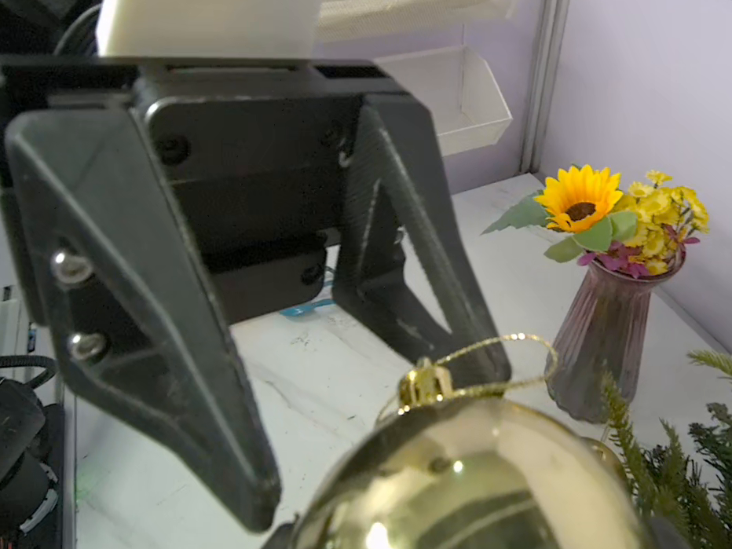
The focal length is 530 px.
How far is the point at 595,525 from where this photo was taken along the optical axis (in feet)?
0.204

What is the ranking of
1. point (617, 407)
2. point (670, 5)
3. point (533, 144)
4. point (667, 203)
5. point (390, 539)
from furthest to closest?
point (533, 144), point (670, 5), point (667, 203), point (617, 407), point (390, 539)

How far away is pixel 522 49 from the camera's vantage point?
2.649ft

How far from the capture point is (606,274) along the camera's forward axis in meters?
0.431

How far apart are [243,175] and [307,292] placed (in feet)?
0.148

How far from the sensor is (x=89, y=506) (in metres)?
0.568

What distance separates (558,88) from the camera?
82.9cm

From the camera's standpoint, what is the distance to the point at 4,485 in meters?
0.512

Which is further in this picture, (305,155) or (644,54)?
(644,54)

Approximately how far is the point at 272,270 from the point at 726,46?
60.8 cm

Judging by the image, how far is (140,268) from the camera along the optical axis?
9.9cm

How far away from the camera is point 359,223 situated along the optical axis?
159 mm

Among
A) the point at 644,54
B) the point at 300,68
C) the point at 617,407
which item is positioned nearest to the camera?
the point at 300,68

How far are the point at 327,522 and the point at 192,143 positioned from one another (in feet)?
0.288

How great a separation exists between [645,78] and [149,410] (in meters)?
0.724

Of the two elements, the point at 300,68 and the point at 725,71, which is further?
the point at 725,71

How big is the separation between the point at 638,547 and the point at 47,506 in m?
0.610

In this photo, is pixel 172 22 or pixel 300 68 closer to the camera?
pixel 172 22

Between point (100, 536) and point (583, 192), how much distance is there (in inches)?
20.68

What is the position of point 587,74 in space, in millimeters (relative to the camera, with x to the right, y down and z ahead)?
(341, -289, 753)

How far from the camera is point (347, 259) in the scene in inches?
6.66

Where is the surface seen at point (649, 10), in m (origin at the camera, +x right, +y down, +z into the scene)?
(0.363, -0.317, 0.609)

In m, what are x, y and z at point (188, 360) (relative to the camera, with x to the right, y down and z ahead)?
(-0.028, 0.013, 0.094)
